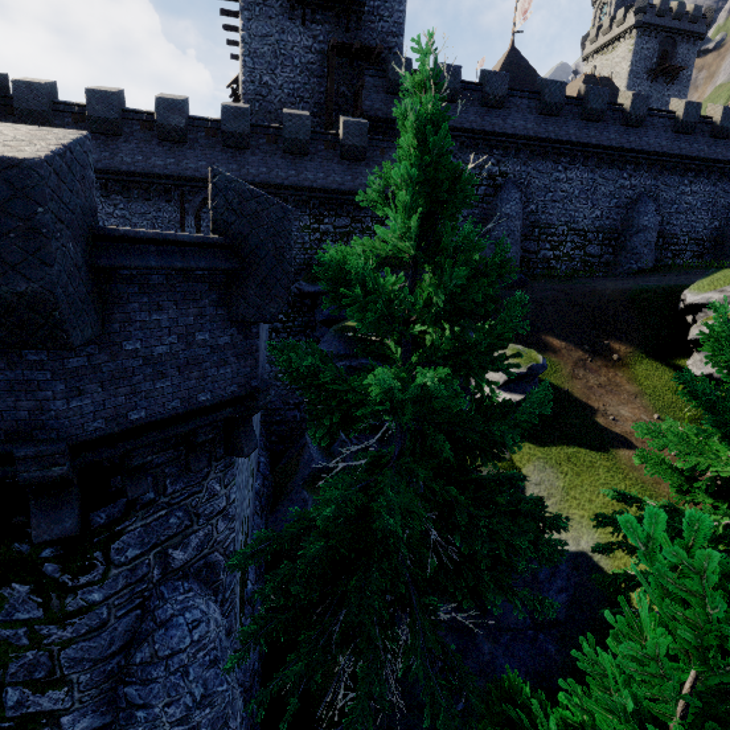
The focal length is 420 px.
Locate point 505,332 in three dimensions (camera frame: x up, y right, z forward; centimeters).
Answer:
(49, 211, 644)

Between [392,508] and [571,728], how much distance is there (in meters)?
2.62

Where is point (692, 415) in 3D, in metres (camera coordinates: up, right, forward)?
(-1.89, 12.15, 16.07)

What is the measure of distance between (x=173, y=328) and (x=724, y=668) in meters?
6.19

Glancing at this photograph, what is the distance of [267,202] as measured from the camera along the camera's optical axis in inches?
251

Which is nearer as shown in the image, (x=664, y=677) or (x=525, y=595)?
(x=664, y=677)

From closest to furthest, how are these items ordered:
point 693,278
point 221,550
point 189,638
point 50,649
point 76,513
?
point 76,513 < point 50,649 < point 189,638 < point 221,550 < point 693,278

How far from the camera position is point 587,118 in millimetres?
27223

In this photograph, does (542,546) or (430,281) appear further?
(430,281)

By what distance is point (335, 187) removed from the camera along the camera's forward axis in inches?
899

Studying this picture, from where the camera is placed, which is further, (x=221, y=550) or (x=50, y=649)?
(x=221, y=550)

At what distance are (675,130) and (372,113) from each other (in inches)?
812

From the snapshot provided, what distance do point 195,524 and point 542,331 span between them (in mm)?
17056

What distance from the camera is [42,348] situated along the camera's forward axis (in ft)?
14.0

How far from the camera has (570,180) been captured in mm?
28850

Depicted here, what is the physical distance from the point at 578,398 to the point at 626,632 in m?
14.7

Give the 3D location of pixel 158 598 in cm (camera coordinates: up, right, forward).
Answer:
(-392, -349, 703)

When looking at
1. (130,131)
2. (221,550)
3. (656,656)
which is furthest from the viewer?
(130,131)

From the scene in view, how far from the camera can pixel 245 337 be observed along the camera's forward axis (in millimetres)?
7065

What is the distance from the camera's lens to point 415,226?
6.20m

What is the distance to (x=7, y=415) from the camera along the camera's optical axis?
4.79 meters

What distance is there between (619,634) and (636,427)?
7.07 metres

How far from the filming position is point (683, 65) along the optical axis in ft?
191
